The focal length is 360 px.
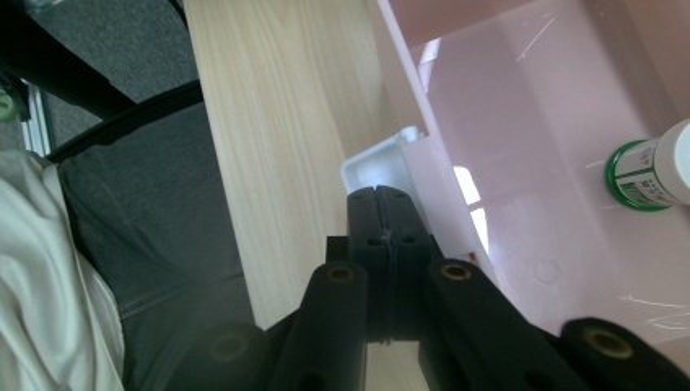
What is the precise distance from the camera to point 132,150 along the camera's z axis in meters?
0.339

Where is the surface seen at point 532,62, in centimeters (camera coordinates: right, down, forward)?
(11.4, -8.0, 21.3)

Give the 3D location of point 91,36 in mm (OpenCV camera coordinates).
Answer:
(-766, -481, 1066)

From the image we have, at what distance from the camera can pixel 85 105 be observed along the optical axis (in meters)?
0.446

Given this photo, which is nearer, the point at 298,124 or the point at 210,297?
the point at 298,124

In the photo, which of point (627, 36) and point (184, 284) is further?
point (184, 284)

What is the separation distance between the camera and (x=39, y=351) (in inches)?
10.39

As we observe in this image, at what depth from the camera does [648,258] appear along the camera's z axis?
192mm

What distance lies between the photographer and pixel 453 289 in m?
0.067

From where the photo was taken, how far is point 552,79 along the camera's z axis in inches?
8.25

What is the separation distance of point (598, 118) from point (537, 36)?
0.198 ft

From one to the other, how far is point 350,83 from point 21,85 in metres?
1.287

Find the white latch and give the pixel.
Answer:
[378,166]

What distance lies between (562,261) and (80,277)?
35.8cm

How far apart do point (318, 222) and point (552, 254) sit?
0.458 ft

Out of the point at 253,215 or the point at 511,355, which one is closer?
the point at 511,355

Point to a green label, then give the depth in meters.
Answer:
[650, 171], 0.162 meters

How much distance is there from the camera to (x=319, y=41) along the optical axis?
0.792 feet

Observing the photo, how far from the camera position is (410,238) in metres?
0.083
